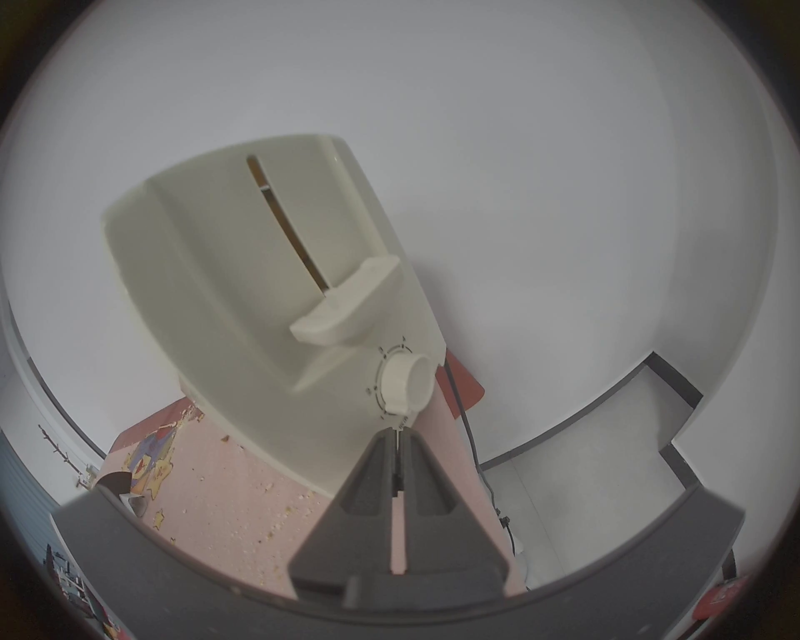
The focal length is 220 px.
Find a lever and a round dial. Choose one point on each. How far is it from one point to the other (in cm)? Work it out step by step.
Lever: pixel (345, 310), depth ~ 6.5 cm
Round dial: pixel (406, 382), depth ~ 9.2 cm
Offset in the image plane ~ 3.6 cm
Depth offset = 9.2 - 6.5 = 2.7 cm
Straight-line distance = sqrt(offset in the image plane**2 + depth offset**2) = sqrt(3.6**2 + 2.7**2) = 4.5 cm
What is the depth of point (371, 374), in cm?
9.3
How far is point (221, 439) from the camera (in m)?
0.18
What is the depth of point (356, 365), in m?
0.09
